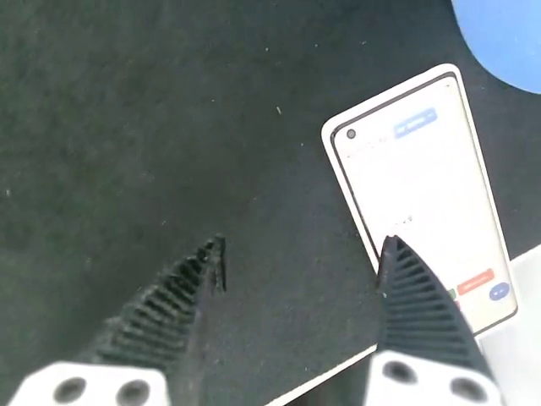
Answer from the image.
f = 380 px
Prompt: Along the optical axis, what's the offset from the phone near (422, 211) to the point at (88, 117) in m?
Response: -0.033 meters

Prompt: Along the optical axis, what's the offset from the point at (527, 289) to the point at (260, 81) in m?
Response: -0.068 meters

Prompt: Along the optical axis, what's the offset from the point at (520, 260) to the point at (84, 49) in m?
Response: -0.069 meters

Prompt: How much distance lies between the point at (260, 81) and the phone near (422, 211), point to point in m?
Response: 0.110 meters

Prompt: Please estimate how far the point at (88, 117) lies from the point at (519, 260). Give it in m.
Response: 0.254 meters

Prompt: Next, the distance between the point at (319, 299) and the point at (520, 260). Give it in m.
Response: 0.128 meters

